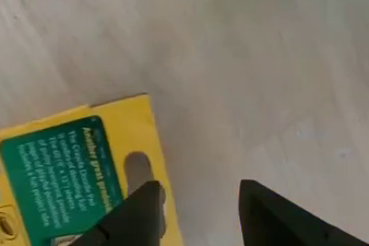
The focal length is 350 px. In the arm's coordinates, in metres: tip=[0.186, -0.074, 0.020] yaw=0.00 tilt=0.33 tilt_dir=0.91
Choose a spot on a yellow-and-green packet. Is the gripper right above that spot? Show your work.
Yellow-and-green packet: at (0, 205)
Going straight down, the gripper lands at: (174, 172)
Offset right in the picture ≈ -0.063 m
Offset up in the picture ≈ -0.006 m
Picture right, in the arm's axes = (cos(yaw), sin(yaw)) = (cos(0.00), sin(0.00)) = (1.000, 0.000)
Picture up, in the arm's axes = (-sin(yaw), cos(yaw)) = (0.000, 1.000)
Move = offset right × picture right + offset up × picture up = -0.063 × (1.000, 0.000) + (-0.006) × (0.000, 1.000) = (-0.063, -0.006) m
New position = tip + move = (0.186, -0.074) + (-0.063, -0.006) = (0.123, -0.080) m
Distance to move = √((-0.063)² + (-0.006)²) = 0.063 m
Lined up (within 0.02 m)? 0.063 ≥ 0.02, so no
